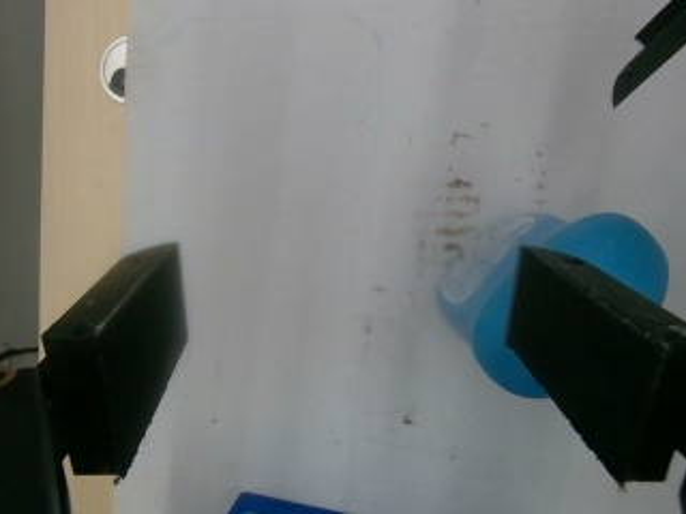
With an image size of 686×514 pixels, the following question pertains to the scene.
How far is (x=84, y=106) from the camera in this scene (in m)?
0.388

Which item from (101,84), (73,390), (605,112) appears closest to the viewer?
(73,390)

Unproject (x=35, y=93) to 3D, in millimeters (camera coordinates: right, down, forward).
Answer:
(-758, -405, 1067)

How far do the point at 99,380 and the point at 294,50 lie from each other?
32.5 cm

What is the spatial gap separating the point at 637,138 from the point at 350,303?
0.223 meters

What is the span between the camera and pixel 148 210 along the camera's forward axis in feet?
1.205

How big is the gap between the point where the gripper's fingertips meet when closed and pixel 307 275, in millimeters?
246

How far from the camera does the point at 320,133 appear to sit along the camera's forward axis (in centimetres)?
34.7

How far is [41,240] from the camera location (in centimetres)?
40.4

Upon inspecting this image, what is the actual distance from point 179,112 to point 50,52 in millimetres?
152

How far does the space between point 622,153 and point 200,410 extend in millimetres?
366

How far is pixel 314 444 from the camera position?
367 mm

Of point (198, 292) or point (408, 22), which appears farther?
point (198, 292)

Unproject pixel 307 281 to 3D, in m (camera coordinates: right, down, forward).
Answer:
(-0.028, 0.019, 0.358)

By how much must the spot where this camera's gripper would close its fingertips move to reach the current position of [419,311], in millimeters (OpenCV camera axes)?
(55, 34, 237)

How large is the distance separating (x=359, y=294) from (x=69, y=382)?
0.951ft

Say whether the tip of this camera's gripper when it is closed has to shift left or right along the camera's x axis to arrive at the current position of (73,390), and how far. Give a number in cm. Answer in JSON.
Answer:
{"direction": "left", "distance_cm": 4.2}

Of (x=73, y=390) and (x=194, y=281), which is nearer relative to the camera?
(x=73, y=390)

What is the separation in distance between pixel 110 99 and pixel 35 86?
92.3 cm

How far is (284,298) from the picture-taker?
360mm

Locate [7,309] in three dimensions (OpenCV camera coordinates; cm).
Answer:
(-87.1, 13.7, 112.0)

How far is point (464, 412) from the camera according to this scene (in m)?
0.352

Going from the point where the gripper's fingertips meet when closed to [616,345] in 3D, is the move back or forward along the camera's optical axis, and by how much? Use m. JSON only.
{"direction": "back", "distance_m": 0.041}

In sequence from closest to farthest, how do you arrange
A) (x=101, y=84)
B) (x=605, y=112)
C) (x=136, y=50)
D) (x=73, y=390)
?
(x=73, y=390)
(x=605, y=112)
(x=136, y=50)
(x=101, y=84)

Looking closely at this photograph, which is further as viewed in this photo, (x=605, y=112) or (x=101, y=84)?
(x=101, y=84)

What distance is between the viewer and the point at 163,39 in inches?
13.93

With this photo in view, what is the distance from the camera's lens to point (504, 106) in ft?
1.090
